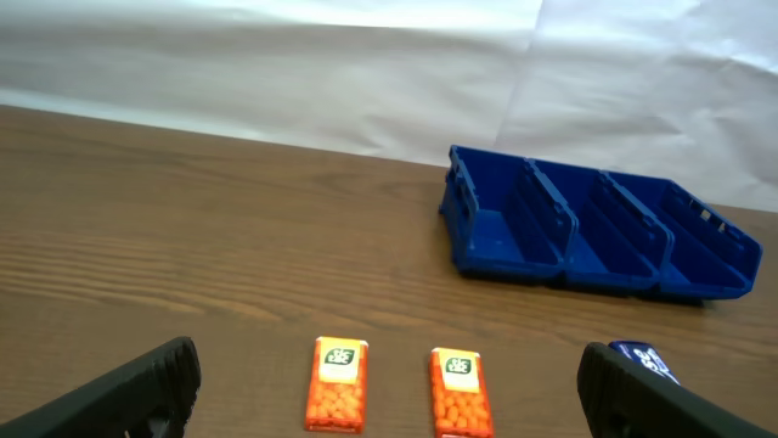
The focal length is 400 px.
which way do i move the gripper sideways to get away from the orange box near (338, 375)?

right

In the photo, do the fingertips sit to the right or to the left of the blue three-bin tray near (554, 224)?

left

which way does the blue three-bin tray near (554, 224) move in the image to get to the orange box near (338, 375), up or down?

down

